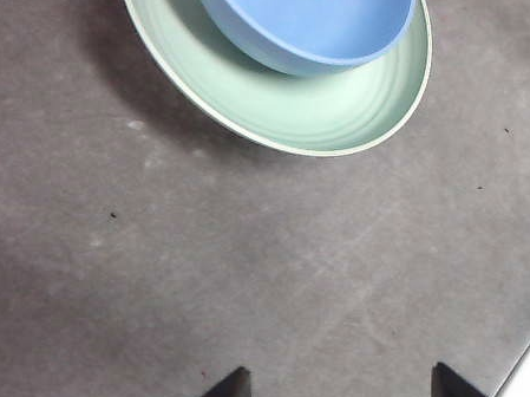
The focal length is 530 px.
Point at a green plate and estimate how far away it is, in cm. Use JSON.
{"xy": [300, 103], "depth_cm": 38.6}
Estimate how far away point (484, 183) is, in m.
0.456
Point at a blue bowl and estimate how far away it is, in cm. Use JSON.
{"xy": [305, 17], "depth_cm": 38.5}
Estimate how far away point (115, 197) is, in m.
0.328
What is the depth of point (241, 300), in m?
0.332
